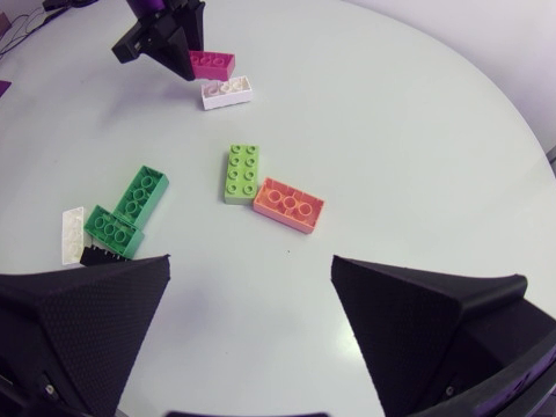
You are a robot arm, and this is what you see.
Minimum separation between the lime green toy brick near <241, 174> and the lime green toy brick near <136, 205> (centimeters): 6 cm
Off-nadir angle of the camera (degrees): 23°
